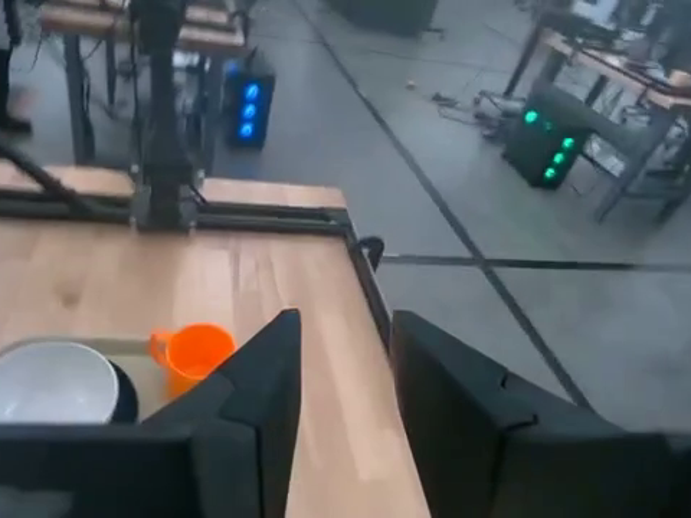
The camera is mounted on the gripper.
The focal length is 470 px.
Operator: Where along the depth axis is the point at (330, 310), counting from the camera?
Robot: about 81.7 cm
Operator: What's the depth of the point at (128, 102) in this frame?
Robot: about 272.2 cm
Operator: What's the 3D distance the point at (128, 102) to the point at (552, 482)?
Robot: about 314.9 cm
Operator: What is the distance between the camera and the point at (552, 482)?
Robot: about 5.0 cm
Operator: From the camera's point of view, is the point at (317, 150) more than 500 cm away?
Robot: no
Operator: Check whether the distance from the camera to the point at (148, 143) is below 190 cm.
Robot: yes
